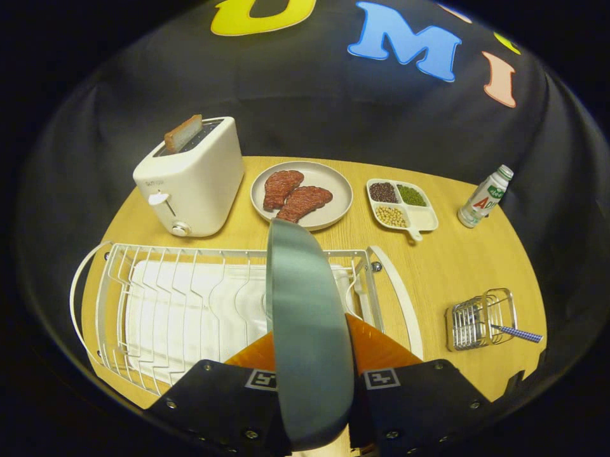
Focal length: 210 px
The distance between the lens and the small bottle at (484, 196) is 320 millimetres.
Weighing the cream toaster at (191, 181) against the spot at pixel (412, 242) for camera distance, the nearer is the cream toaster at (191, 181).
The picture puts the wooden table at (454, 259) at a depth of 327 millimetres.
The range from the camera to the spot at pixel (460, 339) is 203 millimetres.
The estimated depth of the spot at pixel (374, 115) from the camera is 495 millimetres.
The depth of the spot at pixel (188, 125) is 288 millimetres.
